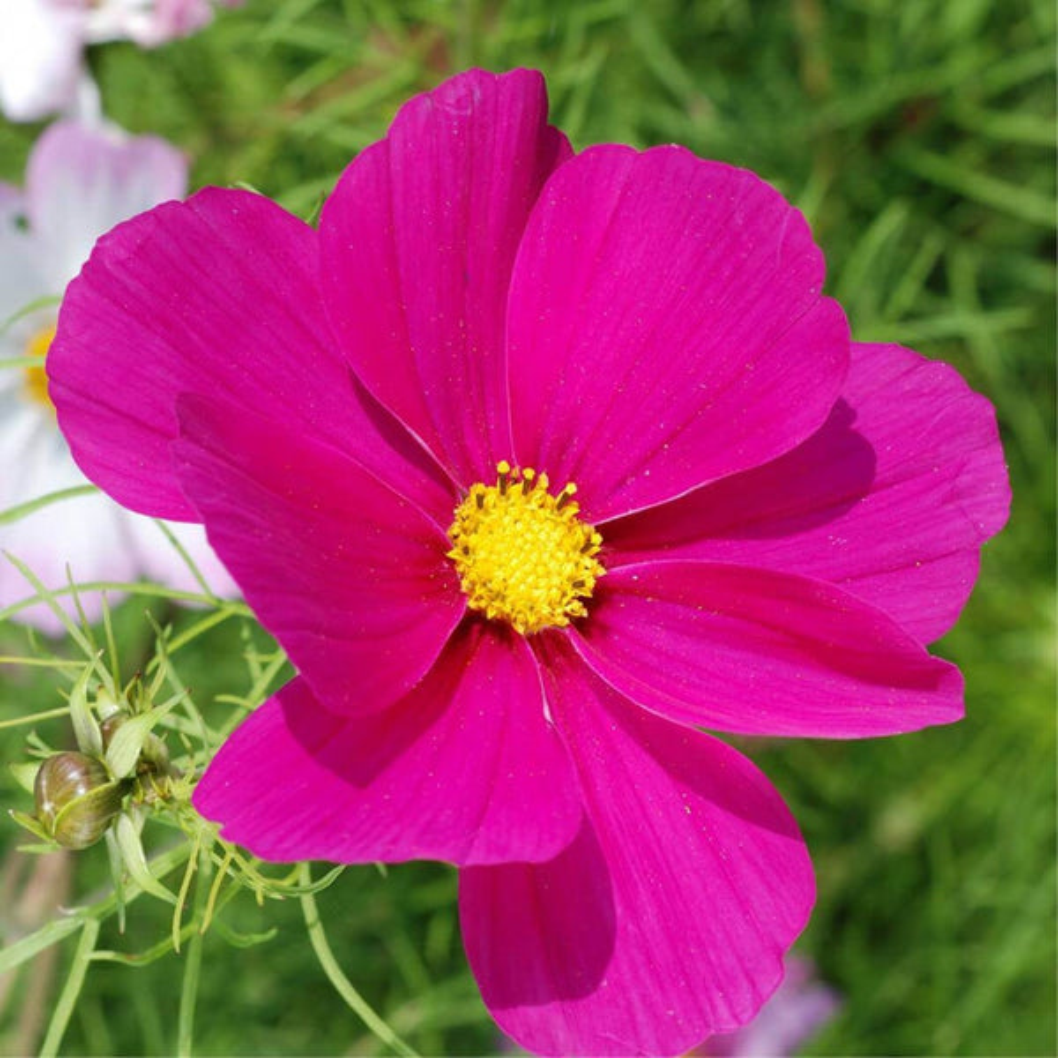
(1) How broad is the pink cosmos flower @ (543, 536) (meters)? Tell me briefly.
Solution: roughly 0.077 meters
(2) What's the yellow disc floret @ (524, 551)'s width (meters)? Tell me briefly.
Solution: Close to 0.014 meters.
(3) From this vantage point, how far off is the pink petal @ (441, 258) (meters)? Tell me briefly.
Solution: 0.182 meters, roughly.
